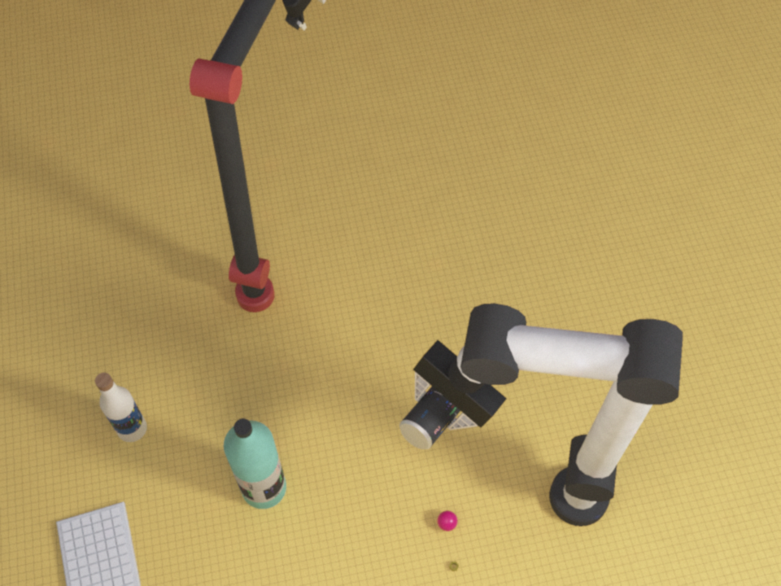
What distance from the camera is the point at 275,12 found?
2644 mm

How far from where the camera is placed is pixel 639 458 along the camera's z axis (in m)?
2.050

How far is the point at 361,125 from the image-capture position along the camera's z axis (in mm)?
2463

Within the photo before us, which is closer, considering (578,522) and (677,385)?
(677,385)

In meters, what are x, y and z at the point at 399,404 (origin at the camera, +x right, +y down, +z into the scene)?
(0.019, 0.227, 2.111)

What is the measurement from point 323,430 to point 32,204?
2.858 ft

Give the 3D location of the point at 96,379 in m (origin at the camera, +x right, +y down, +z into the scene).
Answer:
(-0.534, 0.157, 1.892)

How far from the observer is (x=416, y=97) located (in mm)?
2504

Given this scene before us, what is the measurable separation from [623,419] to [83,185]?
1.399 metres

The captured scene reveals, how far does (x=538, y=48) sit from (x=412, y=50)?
0.310 meters

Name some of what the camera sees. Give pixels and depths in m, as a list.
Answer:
- bottle [255, 463]: 1.803 m

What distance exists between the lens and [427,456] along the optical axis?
2.056 meters

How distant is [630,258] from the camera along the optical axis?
7.466 feet

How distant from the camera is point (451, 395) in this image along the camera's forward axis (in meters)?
1.678

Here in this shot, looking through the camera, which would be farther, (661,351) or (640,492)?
(640,492)

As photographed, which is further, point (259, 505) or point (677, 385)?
point (259, 505)

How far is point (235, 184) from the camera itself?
1880 millimetres

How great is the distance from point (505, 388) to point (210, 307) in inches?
25.57
